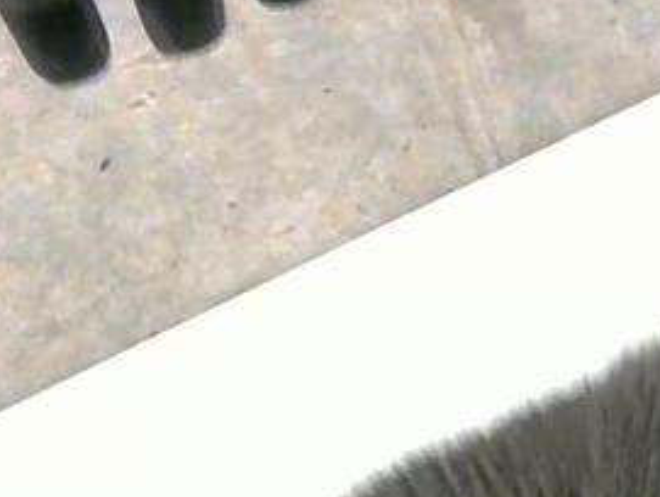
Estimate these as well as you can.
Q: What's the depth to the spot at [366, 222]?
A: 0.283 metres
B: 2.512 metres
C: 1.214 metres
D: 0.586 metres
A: D
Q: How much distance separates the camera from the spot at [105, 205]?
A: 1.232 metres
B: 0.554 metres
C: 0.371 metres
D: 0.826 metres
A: B
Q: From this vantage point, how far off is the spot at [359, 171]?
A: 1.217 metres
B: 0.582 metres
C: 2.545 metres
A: B
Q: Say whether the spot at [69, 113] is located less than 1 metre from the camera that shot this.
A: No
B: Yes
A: B
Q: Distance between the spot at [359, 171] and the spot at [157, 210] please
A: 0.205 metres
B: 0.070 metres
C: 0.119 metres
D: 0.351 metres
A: C
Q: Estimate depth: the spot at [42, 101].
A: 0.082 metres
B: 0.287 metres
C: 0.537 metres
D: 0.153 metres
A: C
